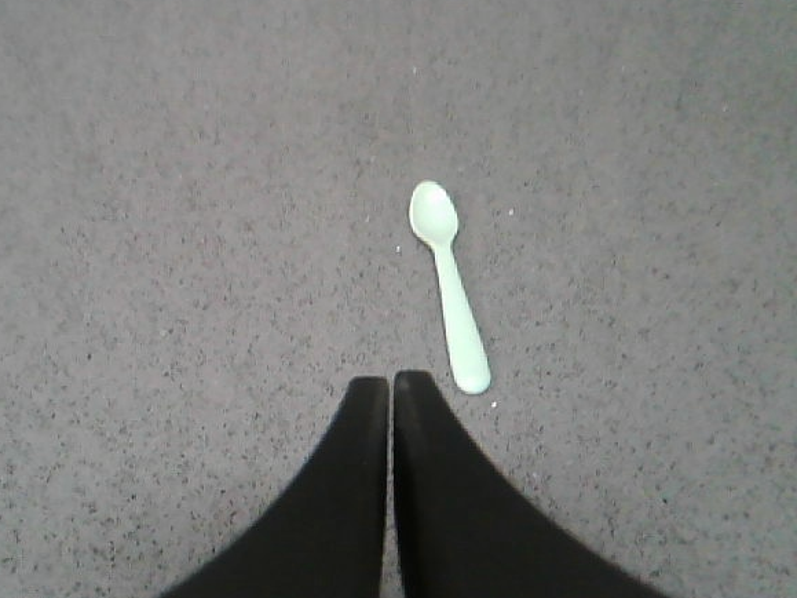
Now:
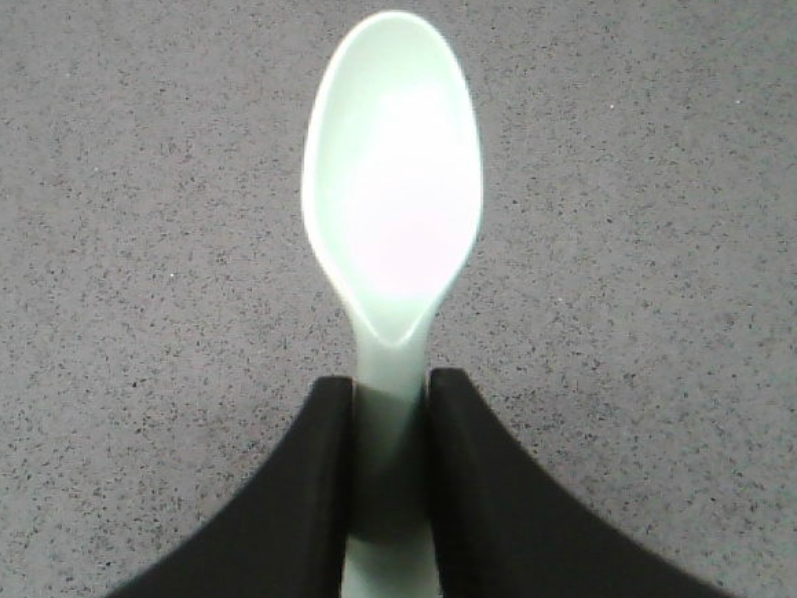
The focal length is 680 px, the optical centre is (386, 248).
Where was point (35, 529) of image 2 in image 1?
[60, 466]
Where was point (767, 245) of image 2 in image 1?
[762, 223]
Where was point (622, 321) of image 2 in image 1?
[634, 285]
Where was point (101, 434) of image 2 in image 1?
[129, 379]
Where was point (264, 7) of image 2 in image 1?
[288, 19]
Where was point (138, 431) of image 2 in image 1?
[167, 377]
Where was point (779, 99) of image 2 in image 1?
[762, 104]
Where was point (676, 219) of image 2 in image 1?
[677, 200]
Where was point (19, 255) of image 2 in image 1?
[51, 219]
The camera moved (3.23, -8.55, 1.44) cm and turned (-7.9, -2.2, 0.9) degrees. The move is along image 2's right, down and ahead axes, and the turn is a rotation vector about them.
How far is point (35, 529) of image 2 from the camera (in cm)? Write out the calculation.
In image 1: (60, 466)
Lens distortion: small
With the camera's turn undone = (60, 466) rotated by (7.9, 2.2, -0.9) degrees = (104, 368)
Shift in y = 368 − 529 = -161 px
Pixels from centre = 368 − 248 = 120 px
Depth = (focal length × move down − pixels from centre × move ahead) / shift = (680 × (-8.55) − 120 × 1.44) / (-161) = (-5814 − 172.8) / (-161) = -5986.8 / (-161) = 37.2 cm
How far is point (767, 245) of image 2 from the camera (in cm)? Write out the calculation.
In image 1: (762, 223)
Lens distortion: small
With the camera's turn undone = (762, 223) rotated by (7.9, 2.2, -0.9) degrees = (802, 120)
Shift in y = 120 − 245 = -125 px
Pixels from centre = 120 − 248 = -128 px
Depth = (focal length × move down − pixels from centre × move ahead) / shift = (680 × (-8.55) − (-128) × 1.44) / (-125) = (-5814 − (-184.32)) / (-125) = -5629.68 / (-125) = 45.0 cm
